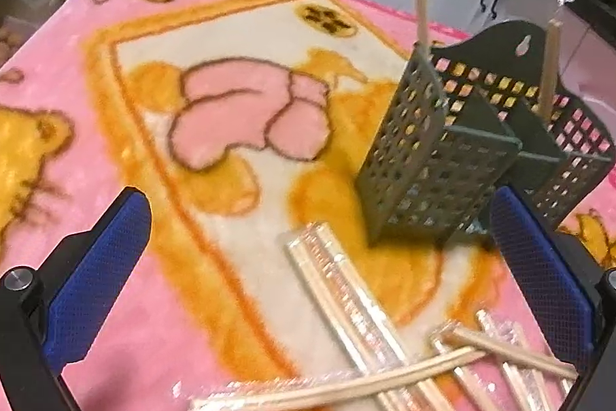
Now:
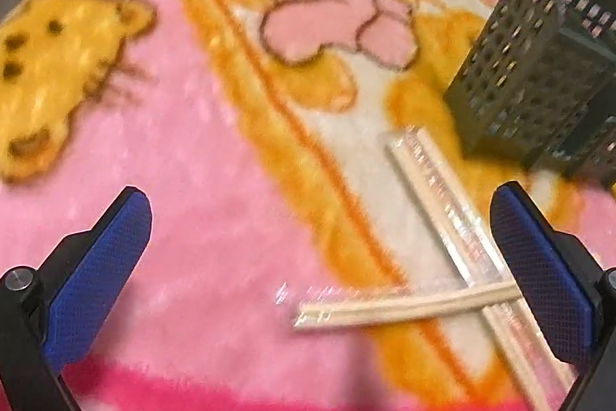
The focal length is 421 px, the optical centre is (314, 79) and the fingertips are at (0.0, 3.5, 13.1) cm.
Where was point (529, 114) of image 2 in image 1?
[431, 201]
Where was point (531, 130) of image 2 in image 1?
[436, 215]
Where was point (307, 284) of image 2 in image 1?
[203, 381]
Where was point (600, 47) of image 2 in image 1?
[499, 132]
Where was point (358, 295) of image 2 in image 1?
[252, 389]
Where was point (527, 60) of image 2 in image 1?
[416, 157]
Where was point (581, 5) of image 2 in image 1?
[489, 80]
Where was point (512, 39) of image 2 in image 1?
[407, 133]
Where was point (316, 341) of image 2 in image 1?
out of view
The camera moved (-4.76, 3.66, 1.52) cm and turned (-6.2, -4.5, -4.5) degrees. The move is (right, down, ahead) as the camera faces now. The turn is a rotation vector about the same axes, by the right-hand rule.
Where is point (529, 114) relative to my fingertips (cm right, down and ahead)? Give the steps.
Same point in image 1: (431, 201)
Lens distortion: too large to triangulate
Depth by eye ≈ 24.7 cm
Right of the camera ≈ 14.0 cm
Down from the camera ≈ 2.3 cm
Offset = (right, down, depth) - fingertips = (14.0, 2.3, 24.7) - (0.0, 3.5, 13.1) = (14.0, -1.2, 11.6) cm
If I closed now, would that point be between the fingertips? no
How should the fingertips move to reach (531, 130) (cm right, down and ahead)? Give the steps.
Same point in image 1: (436, 215)
Lens distortion: too large to triangulate
Depth by eye ≈ 25.6 cm
Right of the camera ≈ 14.7 cm
Down from the camera ≈ 3.5 cm
Offset = (right, down, depth) - fingertips = (14.7, 3.5, 25.6) - (0.0, 3.5, 13.1) = (14.7, 0.0, 12.5) cm
If I closed now, would that point be between the fingertips? no
